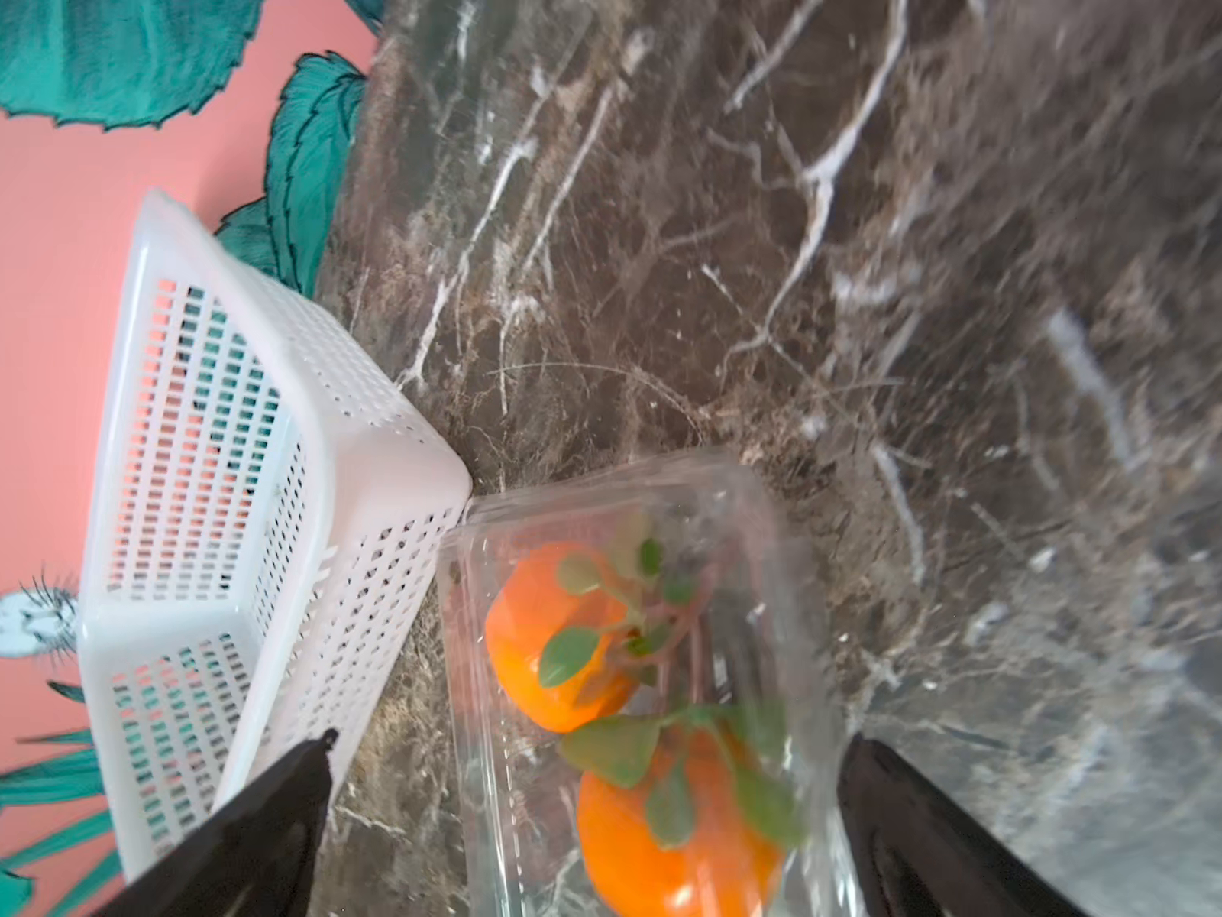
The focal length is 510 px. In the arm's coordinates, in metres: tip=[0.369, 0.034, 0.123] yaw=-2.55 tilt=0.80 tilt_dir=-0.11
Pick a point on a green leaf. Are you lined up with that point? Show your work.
Green leaf: at (105, 62)
Where the gripper would land if it went straight down: (780, 632)
Offset right in the image: about -0.324 m
Offset up in the image: about 0.264 m
Image right, in the arm's axes = (cos(yaw), sin(yaw)) = (cos(-2.55), sin(-2.55)) = (-0.830, -0.558)
Image up, in the arm's axes = (-sin(yaw), cos(yaw)) = (0.558, -0.830)
Move = offset right * image right + offset up * image up = -0.324 * (-0.830, -0.558) + 0.264 * (0.558, -0.830) = (0.416, -0.038) m
Target = tip + move = (0.369, 0.034) + (0.416, -0.038) = (0.785, -0.004) m
Distance to move = sqrt(0.416^2 + (-0.038)^2) = 0.418 m
Lined up (within 0.02 m)? 0.418 >= 0.02, so no
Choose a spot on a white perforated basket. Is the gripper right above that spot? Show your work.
White perforated basket: at (282, 491)
Where the gripper would land if it went straight down: (780, 632)
Offset right in the image: about -0.383 m
Offset up in the image: about 0.040 m
Image right, in the arm's axes = (cos(yaw), sin(yaw)) = (cos(-2.55), sin(-2.55)) = (-0.830, -0.558)
Image up, in the arm's axes = (-sin(yaw), cos(yaw)) = (0.558, -0.830)
Move = offset right * image right + offset up * image up = -0.383 * (-0.830, -0.558) + 0.040 * (0.558, -0.830) = (0.340, 0.181) m
Target = tip + move = (0.369, 0.034) + (0.340, 0.181) = (0.709, 0.215) m
Distance to move = sqrt(0.340^2 + 0.181^2) = 0.385 m
Lined up (within 0.02 m)? 0.385 >= 0.02, so no
